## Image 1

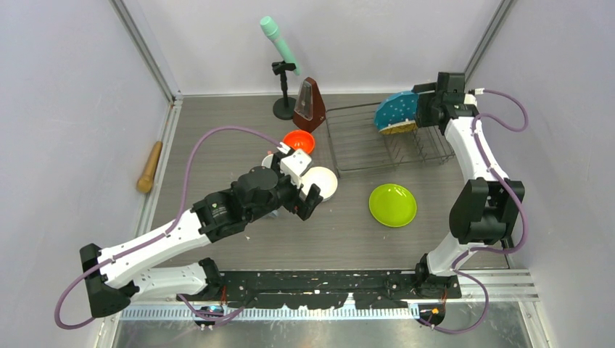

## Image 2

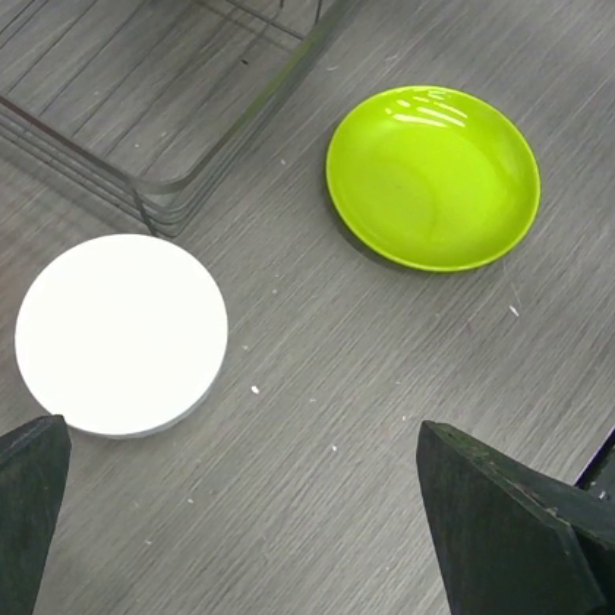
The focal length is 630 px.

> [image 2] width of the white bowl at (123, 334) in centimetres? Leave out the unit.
11.8
